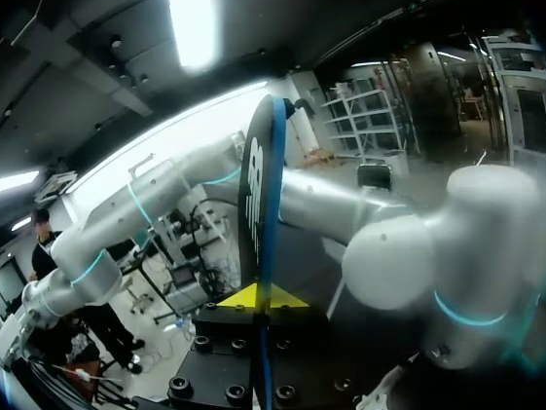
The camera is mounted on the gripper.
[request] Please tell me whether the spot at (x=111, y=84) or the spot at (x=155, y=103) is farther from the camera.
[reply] The spot at (x=155, y=103).
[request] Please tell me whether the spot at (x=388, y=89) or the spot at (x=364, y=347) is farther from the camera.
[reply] The spot at (x=388, y=89).
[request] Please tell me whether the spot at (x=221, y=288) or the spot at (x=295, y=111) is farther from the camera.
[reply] The spot at (x=295, y=111).
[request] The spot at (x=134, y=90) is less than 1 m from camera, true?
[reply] No.
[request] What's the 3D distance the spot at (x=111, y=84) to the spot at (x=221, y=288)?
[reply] 3.15 m.
